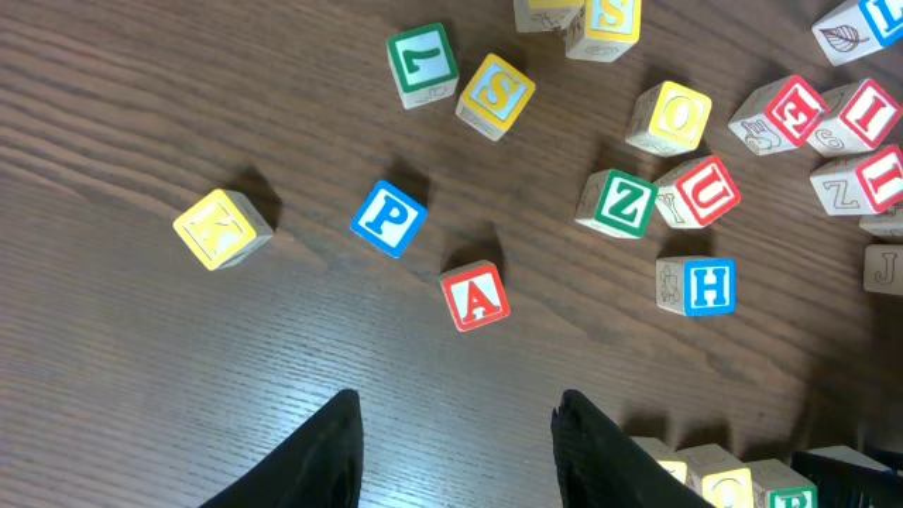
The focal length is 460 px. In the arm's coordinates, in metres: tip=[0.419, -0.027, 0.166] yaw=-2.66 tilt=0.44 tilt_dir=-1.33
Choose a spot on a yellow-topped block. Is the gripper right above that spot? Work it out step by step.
Yellow-topped block: pixel (500, 91)
Spot straight below the gripper: (418, 304)
Gap right in the image ≈ 0.040 m
Gap up in the image ≈ 0.115 m
Image right, in the arm's axes = (cos(yaw), sin(yaw)) = (cos(-2.66), sin(-2.66)) = (-0.886, -0.463)
Image up, in the arm's axes = (-sin(yaw), cos(yaw)) = (0.463, -0.886)
Move = gap right × image right + gap up × image up = 0.040 × (-0.886, -0.463) + 0.115 × (0.463, -0.886) = (0.018, -0.120) m
Goal = tip + move = (0.419, -0.027) + (0.018, -0.120) = (0.437, -0.147) m
Length of the move = √(0.018² + (-0.120)²) = 0.121 m
Lined up (within 0.02 m)? 0.121 ≥ 0.02, so no
